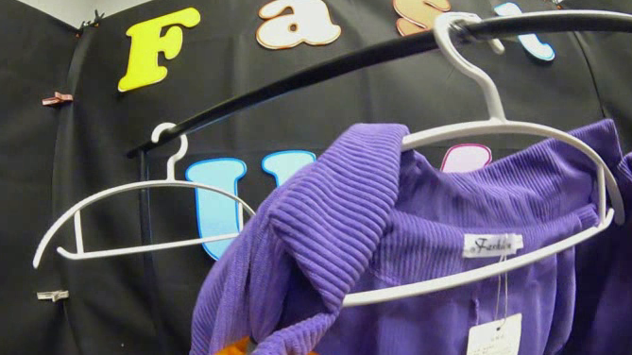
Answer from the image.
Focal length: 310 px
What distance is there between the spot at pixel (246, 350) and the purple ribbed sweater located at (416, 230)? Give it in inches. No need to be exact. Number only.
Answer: 4
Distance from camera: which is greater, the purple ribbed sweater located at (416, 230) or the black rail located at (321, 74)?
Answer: black rail
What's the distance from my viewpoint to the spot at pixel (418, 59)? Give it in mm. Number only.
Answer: 724
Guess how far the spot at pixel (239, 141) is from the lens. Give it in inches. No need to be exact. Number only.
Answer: 29
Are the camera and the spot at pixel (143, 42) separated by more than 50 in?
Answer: Nope.
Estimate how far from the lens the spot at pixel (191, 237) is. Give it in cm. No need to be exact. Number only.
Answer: 72
